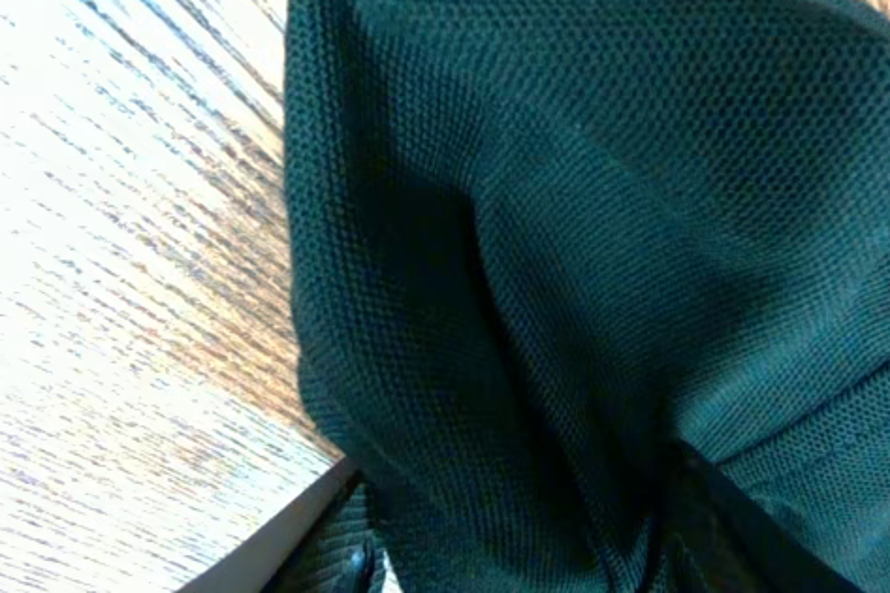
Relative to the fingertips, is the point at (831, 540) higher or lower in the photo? The point at (831, 540) is lower in the photo.
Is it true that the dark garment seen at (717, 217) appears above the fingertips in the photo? Yes.
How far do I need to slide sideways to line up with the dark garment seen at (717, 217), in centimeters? I'd say 2.4 cm right.
